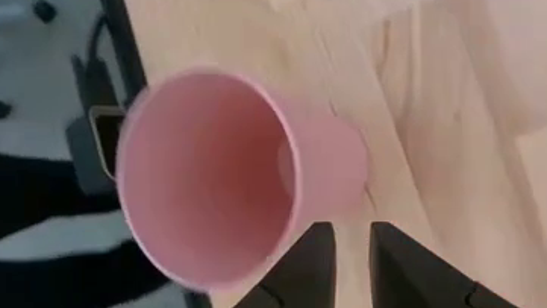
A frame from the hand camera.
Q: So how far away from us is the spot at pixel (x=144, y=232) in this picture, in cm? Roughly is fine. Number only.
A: 20
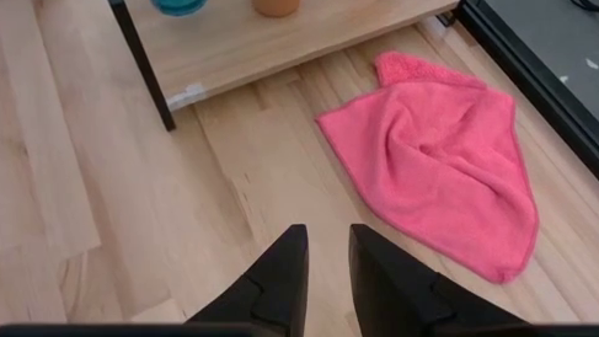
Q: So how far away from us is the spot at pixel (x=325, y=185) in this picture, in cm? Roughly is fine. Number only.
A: 44
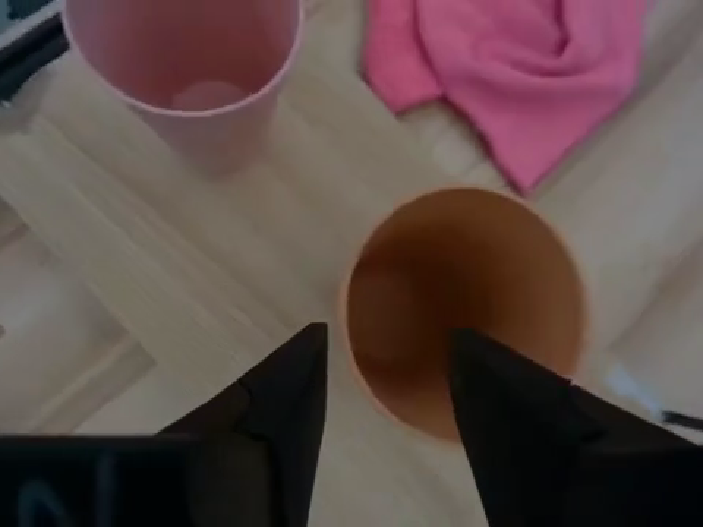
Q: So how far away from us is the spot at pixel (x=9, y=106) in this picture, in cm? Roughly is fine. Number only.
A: 25
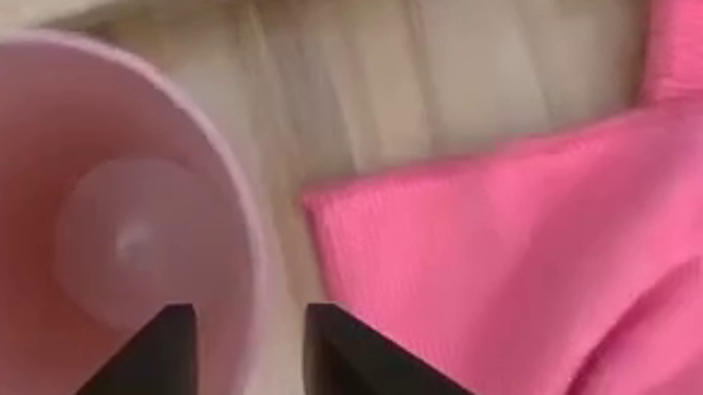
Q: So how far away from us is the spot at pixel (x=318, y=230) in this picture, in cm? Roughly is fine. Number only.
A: 23
